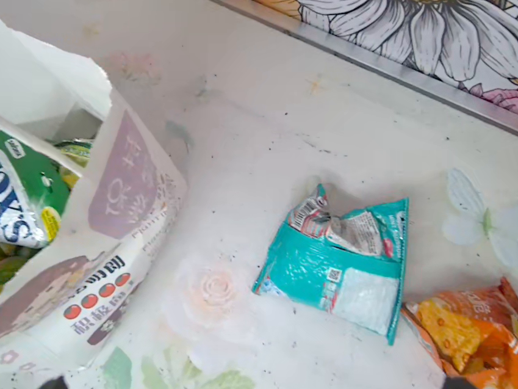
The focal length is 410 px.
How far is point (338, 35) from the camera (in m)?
0.581
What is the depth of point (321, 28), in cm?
58.7
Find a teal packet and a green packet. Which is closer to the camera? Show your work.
Teal packet: pixel (333, 265), depth ≈ 39.8 cm
Green packet: pixel (24, 187), depth ≈ 30.8 cm
Compare the depths: 30.8 < 39.8
Closer to the camera: green packet
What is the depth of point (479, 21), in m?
0.447
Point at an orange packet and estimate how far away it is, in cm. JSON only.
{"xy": [475, 327], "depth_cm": 35.0}
